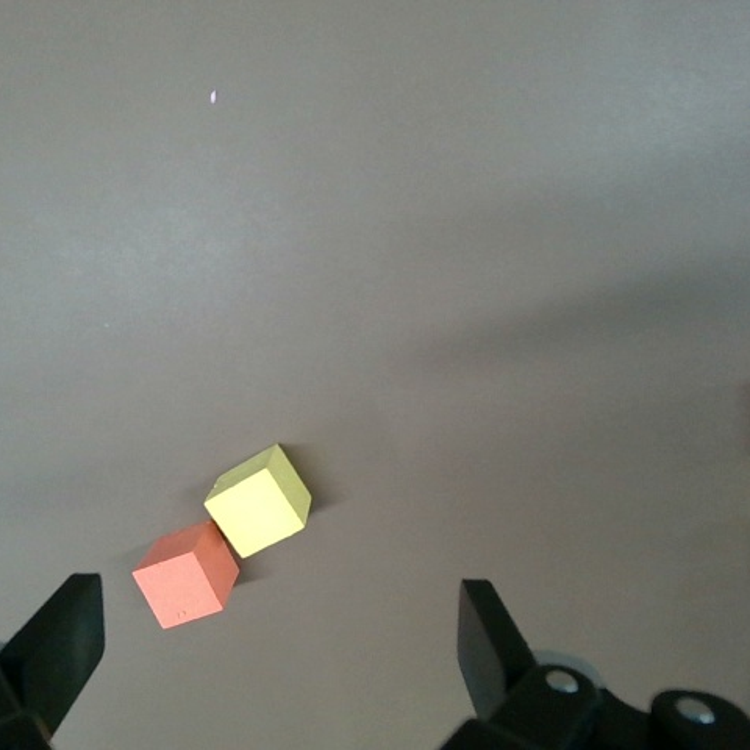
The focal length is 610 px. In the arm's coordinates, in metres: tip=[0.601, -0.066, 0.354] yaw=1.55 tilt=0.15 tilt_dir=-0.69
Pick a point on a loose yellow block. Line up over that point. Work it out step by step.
Loose yellow block: pixel (258, 497)
Spot straight below the gripper: (348, 366)
Error right in the image ≈ -0.071 m
Error up in the image ≈ -0.096 m
Image right, in the arm's axes = (cos(yaw), sin(yaw)) = (cos(1.55), sin(1.55)) = (0.021, 1.000)
Image up, in the arm's axes = (-sin(yaw), cos(yaw)) = (-1.000, 0.021)
Move = error right * image right + error up * image up = -0.071 * (0.021, 1.000) + (-0.096) * (-1.000, 0.021) = (0.095, -0.073) m
New position = tip + move = (0.601, -0.066) + (0.095, -0.073) = (0.696, -0.139) m
Length of the move = sqrt(0.095^2 + (-0.073)^2) = 0.120 m
Lined up before moving (within 0.02 m)? 0.120 >= 0.02, so no
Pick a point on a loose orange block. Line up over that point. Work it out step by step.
Loose orange block: pixel (186, 572)
Spot straight below the gripper: (348, 366)
Error right in the image ≈ -0.135 m
Error up in the image ≈ -0.165 m
Image right, in the arm's axes = (cos(yaw), sin(yaw)) = (cos(1.55), sin(1.55)) = (0.021, 1.000)
Image up, in the arm's axes = (-sin(yaw), cos(yaw)) = (-1.000, 0.021)
Move = error right * image right + error up * image up = -0.135 * (0.021, 1.000) + (-0.165) * (-1.000, 0.021) = (0.162, -0.138) m
New position = tip + move = (0.601, -0.066) + (0.162, -0.138) = (0.763, -0.204) m
Length of the move = sqrt(0.162^2 + (-0.138)^2) = 0.213 m
Lined up before moving (within 0.02 m)? 0.213 >= 0.02, so no
